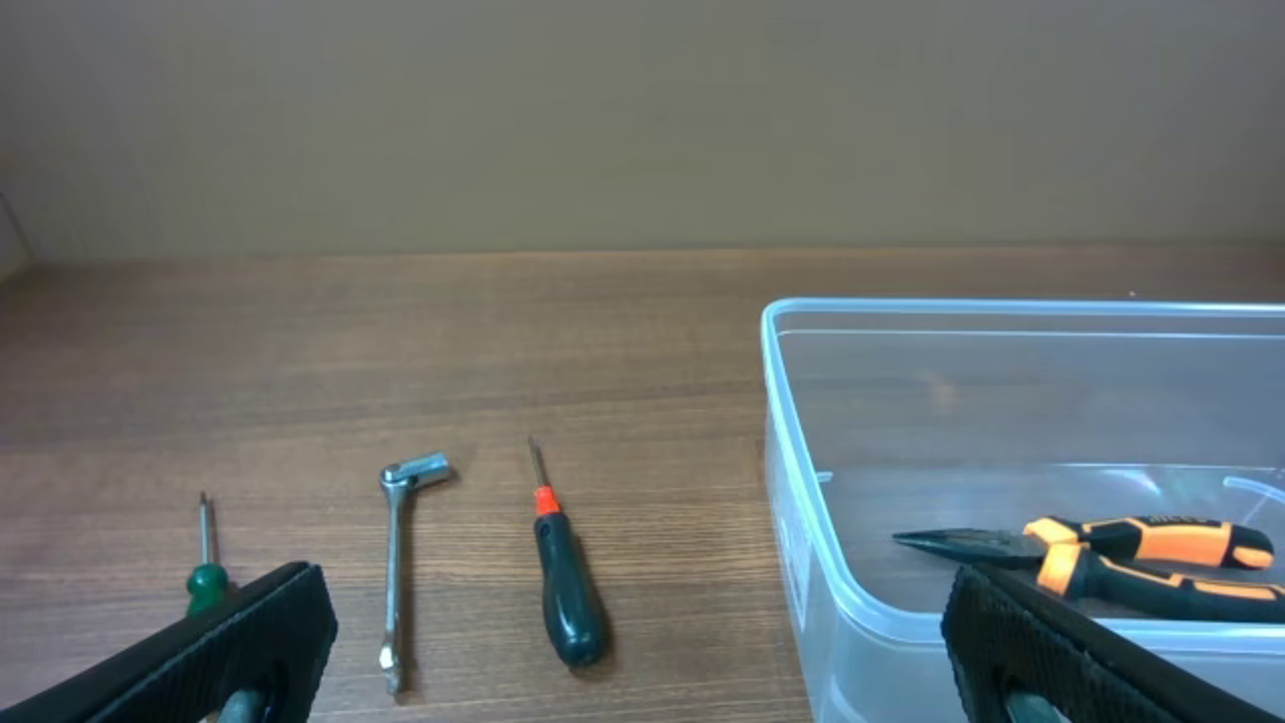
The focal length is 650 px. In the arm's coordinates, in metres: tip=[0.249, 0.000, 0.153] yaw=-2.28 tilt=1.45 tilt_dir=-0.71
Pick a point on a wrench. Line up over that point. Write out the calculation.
Wrench: pixel (416, 472)
Going straight down, the gripper lands: below the picture
Gap right in the picture ~ -0.121 m
Gap up in the picture ~ 0.199 m
Picture right, in the arm's axes = (cos(yaw), sin(yaw)) = (cos(-2.28), sin(-2.28)) = (-0.651, -0.759)
Picture up, in the arm's axes = (-sin(yaw), cos(yaw)) = (0.759, -0.651)
Move = gap right * picture right + gap up * picture up = -0.121 * (-0.651, -0.759) + 0.199 * (0.759, -0.651) = (0.230, -0.038) m
New position = tip + move = (0.249, 0.000) + (0.230, -0.038) = (0.479, -0.038) m
Distance to move = sqrt(0.230**2 + (-0.038)**2) = 0.233 m
Lined up before moving (within 0.02 m)? 0.233 >= 0.02, so no
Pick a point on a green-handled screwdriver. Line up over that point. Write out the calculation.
Green-handled screwdriver: pixel (207, 583)
Going straight down, the gripper lands: below the picture
Gap right in the picture ~ -0.190 m
Gap up in the picture ~ 0.123 m
Picture right, in the arm's axes = (cos(yaw), sin(yaw)) = (cos(-2.28), sin(-2.28)) = (-0.651, -0.759)
Picture up, in the arm's axes = (-sin(yaw), cos(yaw)) = (0.759, -0.651)
Move = gap right * picture right + gap up * picture up = -0.190 * (-0.651, -0.759) + 0.123 * (0.759, -0.651) = (0.217, 0.064) m
New position = tip + move = (0.249, 0.000) + (0.217, 0.064) = (0.466, 0.064) m
Distance to move = sqrt(0.217**2 + 0.064**2) = 0.226 m
Lined up before moving (within 0.02 m)? 0.226 >= 0.02, so no
